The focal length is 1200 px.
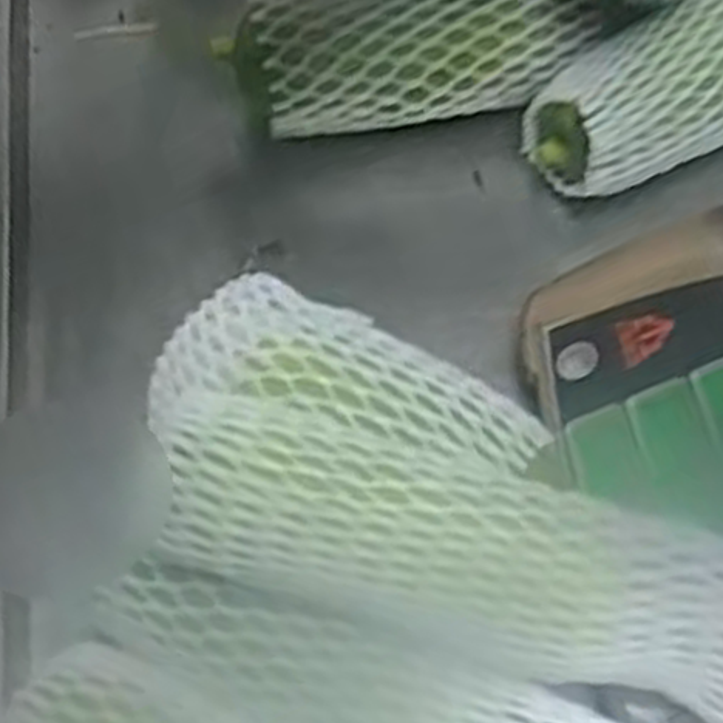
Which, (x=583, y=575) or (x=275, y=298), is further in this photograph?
(x=275, y=298)

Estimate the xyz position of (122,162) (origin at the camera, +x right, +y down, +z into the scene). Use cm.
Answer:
(-12.9, -10.7, 65.9)

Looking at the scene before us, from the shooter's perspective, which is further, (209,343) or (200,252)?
(200,252)

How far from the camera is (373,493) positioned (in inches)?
16.73

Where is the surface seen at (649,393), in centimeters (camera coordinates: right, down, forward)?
(12.4, 1.4, 51.3)

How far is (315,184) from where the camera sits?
0.652 m

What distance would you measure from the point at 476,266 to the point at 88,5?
280mm

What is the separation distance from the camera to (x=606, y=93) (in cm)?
57.3

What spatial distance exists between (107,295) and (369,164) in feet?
0.512

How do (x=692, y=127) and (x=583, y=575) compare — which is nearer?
(x=583, y=575)

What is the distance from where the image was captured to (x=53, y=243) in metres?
0.636

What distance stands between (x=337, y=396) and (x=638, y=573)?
140mm

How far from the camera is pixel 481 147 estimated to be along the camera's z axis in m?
0.643

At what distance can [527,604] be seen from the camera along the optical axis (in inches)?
16.38

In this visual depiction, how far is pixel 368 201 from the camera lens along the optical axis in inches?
25.54

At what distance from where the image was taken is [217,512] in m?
0.422

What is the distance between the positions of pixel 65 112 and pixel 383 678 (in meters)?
0.384

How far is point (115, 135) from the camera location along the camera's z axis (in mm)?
667

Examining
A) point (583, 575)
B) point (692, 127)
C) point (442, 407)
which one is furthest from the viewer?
point (692, 127)

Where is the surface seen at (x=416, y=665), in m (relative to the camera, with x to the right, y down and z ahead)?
(0.020, 0.113, 0.440)

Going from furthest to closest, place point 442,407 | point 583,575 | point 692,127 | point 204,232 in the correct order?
point 204,232 → point 692,127 → point 442,407 → point 583,575

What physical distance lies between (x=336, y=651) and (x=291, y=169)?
29.5cm

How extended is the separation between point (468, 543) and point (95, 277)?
0.958ft
